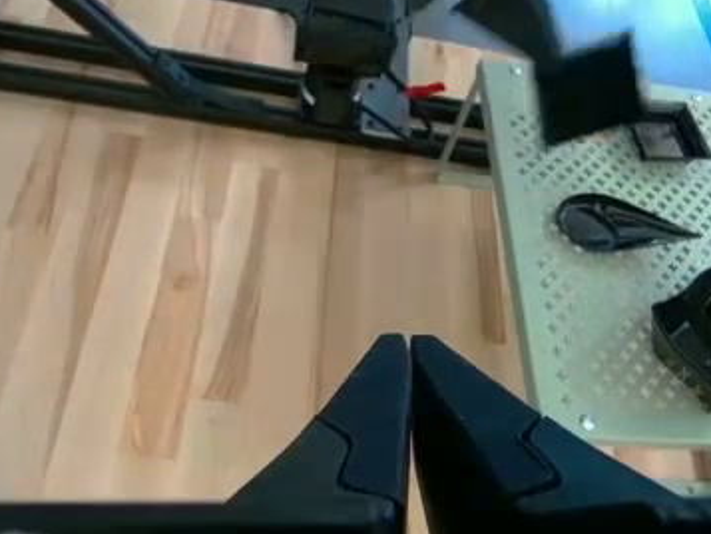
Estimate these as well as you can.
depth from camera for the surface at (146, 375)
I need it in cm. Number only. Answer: 50.1
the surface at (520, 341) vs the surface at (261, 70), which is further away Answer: surface at (261, 70)
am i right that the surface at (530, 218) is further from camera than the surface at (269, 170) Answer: no
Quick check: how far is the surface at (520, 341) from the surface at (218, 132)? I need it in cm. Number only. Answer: 37.6
